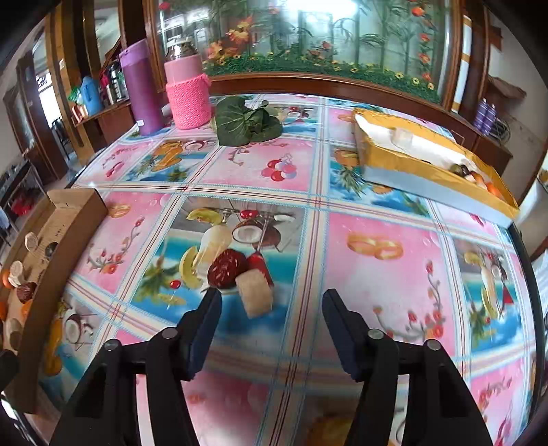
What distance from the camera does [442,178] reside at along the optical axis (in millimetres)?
171

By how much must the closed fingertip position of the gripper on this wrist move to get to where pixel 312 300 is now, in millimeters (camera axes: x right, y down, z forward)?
(28, 8, 12)

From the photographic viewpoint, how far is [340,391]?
0.328ft

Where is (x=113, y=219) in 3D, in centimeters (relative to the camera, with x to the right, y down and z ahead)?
(-19.0, -2.0, 20.1)

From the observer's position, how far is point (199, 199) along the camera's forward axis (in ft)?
0.687

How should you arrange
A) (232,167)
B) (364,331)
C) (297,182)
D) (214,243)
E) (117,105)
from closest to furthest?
(364,331) → (214,243) → (297,182) → (232,167) → (117,105)

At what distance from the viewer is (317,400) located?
9.8cm

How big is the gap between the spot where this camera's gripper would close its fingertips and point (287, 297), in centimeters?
1.9

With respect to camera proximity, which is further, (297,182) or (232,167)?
(232,167)

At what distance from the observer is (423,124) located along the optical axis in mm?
328

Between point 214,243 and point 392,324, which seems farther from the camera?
point 214,243

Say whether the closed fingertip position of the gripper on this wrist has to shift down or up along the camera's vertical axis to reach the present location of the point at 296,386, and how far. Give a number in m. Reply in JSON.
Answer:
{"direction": "down", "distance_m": 0.055}

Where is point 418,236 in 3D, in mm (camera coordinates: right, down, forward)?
(146, 0, 171)

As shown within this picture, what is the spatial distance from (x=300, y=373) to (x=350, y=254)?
9.9 cm

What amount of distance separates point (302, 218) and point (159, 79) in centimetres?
148.4

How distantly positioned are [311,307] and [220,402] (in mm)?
90

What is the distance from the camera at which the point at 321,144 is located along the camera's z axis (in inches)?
10.99

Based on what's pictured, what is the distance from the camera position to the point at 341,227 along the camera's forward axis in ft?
0.590

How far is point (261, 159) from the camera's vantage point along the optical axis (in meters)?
0.253

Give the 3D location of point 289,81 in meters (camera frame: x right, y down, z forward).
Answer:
(0.098, -0.831, 0.902)

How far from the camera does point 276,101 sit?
0.386 meters

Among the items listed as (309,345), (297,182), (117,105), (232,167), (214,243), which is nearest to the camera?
(309,345)

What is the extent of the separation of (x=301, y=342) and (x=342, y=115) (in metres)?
0.396

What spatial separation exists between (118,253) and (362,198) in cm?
25.8

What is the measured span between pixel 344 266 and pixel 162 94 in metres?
1.529

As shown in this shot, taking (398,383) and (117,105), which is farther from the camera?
(117,105)

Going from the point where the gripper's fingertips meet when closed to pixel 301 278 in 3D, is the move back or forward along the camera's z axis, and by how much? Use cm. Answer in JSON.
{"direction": "forward", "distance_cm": 2.3}
